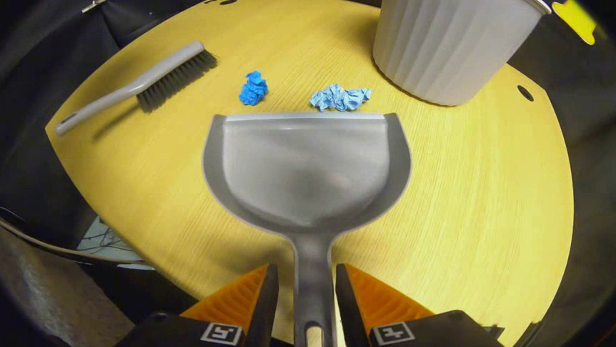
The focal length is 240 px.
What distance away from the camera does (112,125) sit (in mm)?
258

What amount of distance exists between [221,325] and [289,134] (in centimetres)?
20.9

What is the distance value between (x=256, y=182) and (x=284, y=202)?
3.6 cm

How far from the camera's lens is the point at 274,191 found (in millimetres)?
217

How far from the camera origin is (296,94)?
0.28m

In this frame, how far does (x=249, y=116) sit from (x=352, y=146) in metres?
0.12

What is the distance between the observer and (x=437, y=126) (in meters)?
0.27

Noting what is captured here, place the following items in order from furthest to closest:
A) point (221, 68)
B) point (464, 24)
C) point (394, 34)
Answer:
point (221, 68) → point (394, 34) → point (464, 24)

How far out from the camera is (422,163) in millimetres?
241

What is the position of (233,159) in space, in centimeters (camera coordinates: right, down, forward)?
(-7.8, -1.7, 22.8)

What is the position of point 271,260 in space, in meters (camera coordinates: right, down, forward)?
(-0.033, 0.091, 0.196)

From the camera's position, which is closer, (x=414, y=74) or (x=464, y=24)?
(x=464, y=24)

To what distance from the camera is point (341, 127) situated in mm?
244

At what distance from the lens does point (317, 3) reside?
432 millimetres

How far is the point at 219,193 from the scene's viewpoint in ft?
0.61

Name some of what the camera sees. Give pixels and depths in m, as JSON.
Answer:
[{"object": "desktop", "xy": [489, 193], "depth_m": 0.226}, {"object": "dustpan", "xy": [306, 168], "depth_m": 0.228}]

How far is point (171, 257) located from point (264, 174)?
140mm
